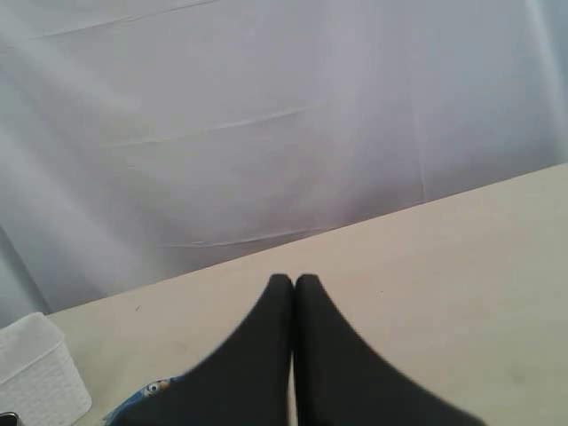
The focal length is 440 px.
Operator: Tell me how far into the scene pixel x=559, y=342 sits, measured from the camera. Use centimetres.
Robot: It's roughly 36.6 cm from the lens.
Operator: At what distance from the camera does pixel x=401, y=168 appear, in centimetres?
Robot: Roughly 88.3 cm from the viewpoint.
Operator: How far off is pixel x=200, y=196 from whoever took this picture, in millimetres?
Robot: Approximately 931 mm.
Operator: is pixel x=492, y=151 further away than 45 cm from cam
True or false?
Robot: True
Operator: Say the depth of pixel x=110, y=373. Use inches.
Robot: Depth: 21.7 in.
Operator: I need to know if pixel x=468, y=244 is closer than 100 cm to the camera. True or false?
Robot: True
